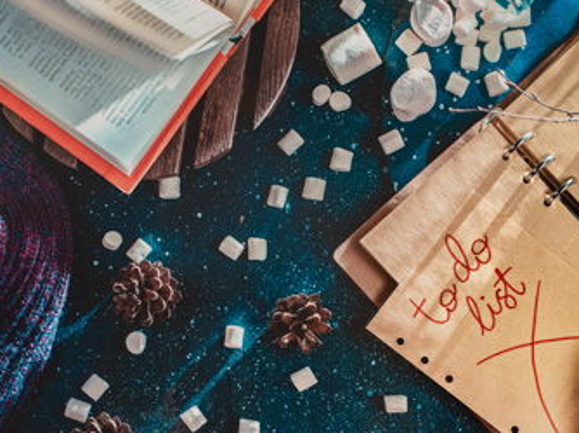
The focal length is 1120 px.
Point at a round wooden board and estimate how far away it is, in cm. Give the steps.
Location: (222, 96)
Edge pixels: (66, 165), (299, 33)
Span in the image = sqrt((299 - 66)**2 + (165 - 33)**2) = 268 px
True span ~ 15.0 cm
Depth = focal length * true span / span in the image = 1120 * 15.0 / 268 = 62.7 cm
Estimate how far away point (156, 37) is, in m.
0.612
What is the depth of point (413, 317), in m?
0.625
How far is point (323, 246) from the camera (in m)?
0.635
